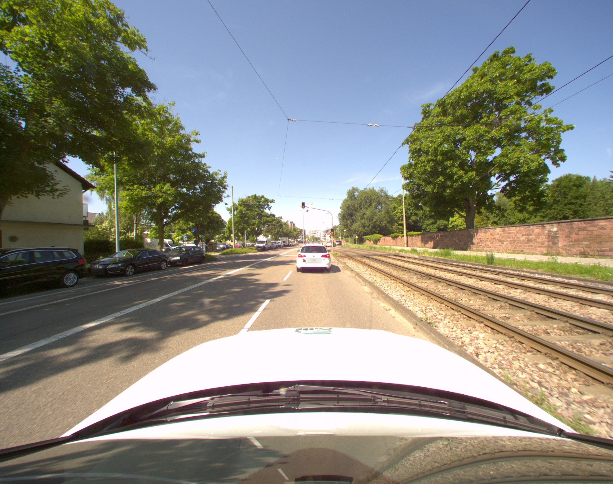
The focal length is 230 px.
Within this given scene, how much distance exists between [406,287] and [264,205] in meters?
46.8

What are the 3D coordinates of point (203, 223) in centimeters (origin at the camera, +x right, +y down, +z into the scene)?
(-1694, -260, 3609)

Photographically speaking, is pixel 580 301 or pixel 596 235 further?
pixel 596 235

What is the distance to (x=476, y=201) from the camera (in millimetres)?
23302

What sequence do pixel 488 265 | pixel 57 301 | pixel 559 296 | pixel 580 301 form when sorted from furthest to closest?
pixel 488 265, pixel 57 301, pixel 559 296, pixel 580 301

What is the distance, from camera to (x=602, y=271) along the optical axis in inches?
276

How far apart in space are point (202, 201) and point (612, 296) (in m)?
22.2

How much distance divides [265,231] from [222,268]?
47906 millimetres

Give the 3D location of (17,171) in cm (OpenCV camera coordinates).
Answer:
(-1134, -263, 886)

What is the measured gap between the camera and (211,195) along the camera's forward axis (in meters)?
21.3

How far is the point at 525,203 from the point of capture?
21691 mm

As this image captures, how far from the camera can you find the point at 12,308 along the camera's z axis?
19.9ft

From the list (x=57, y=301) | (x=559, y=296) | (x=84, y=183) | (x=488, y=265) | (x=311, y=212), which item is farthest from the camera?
(x=311, y=212)

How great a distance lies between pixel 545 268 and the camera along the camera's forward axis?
28.9 feet

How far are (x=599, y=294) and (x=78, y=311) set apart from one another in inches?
499

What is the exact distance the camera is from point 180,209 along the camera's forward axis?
64.0 feet

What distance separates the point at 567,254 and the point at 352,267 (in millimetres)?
12261

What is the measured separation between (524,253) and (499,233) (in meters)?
2.77

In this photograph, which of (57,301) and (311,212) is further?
(311,212)

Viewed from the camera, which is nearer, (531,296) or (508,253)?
(531,296)

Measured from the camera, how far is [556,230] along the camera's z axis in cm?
1369

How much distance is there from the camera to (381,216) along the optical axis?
6888 centimetres

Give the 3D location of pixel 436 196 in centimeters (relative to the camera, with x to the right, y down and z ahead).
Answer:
(1279, -437, 2327)
